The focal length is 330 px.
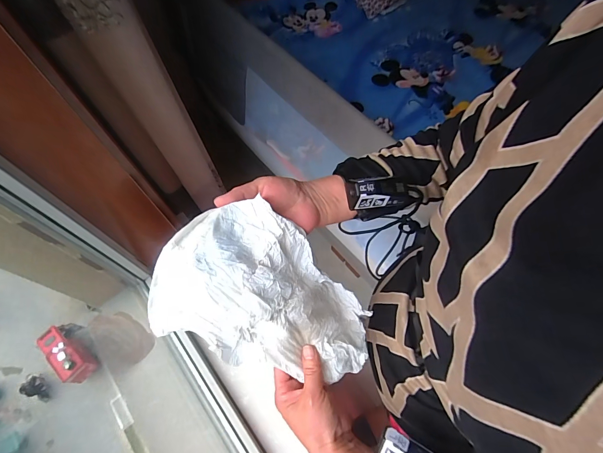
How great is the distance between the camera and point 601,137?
191 millimetres

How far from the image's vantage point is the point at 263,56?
0.882 m

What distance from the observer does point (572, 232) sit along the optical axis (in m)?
0.187

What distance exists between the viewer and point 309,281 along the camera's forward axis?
394mm

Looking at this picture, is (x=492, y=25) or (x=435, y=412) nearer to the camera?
(x=435, y=412)

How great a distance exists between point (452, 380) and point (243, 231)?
9.24 inches

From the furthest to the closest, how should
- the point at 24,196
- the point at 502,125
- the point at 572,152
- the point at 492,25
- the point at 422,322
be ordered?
the point at 492,25 → the point at 24,196 → the point at 422,322 → the point at 502,125 → the point at 572,152

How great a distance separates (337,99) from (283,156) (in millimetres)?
349

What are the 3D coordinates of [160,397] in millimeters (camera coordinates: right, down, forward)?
(-304, 368, 718)

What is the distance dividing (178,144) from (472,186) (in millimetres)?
723

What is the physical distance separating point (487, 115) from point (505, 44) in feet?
4.299

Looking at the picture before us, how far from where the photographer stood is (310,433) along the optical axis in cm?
35.1

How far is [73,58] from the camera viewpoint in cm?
56.3

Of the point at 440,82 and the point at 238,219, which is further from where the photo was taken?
the point at 440,82

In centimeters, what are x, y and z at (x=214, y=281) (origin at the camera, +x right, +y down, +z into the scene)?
(-8.4, 5.3, 32.2)

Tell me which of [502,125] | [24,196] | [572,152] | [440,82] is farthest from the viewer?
[440,82]

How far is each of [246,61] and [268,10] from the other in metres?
0.586

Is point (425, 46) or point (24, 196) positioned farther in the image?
point (425, 46)

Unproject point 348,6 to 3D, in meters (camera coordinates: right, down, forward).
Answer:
(0.201, -0.943, 1.431)

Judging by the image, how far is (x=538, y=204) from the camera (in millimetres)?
213

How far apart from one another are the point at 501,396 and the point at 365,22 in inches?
60.10

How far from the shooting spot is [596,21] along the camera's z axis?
203 mm

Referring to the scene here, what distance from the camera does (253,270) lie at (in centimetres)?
33.3
